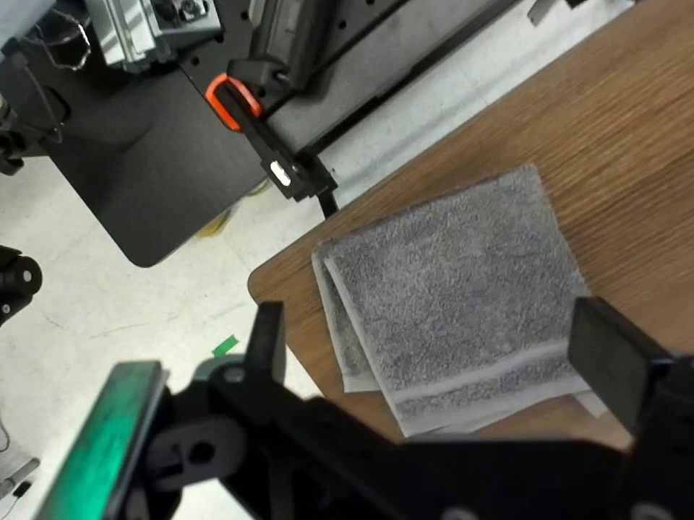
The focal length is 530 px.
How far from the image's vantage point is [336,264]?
16.14 inches

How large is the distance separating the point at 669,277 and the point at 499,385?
0.476 feet

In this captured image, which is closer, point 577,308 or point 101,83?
point 577,308

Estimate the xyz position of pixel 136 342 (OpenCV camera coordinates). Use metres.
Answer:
(-0.515, 0.203, 1.293)

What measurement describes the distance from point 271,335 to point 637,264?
1.138 feet

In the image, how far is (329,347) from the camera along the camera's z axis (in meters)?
0.447

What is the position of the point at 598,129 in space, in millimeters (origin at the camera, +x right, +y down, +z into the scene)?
(178, -92, 376)

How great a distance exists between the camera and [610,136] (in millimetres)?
375

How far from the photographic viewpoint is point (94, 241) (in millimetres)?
1258

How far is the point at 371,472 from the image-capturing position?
0.256 feet

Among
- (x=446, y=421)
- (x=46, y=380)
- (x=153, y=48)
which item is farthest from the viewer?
(x=46, y=380)

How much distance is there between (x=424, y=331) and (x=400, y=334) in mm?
19

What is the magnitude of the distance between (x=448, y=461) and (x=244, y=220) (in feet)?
3.784

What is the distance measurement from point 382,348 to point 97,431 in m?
0.336

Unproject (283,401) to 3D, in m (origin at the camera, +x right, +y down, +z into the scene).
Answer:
(-0.012, 0.027, 0.100)

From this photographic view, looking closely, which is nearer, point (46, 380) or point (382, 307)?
point (382, 307)

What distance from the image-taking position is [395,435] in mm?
451

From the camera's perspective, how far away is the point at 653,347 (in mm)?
128

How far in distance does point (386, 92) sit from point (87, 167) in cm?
25.9

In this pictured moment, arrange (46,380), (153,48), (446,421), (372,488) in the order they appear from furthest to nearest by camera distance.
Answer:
1. (46,380)
2. (446,421)
3. (153,48)
4. (372,488)

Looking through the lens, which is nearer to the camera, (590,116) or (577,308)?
(577,308)

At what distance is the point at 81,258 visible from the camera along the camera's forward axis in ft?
4.172

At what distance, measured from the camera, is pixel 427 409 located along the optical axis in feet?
1.366
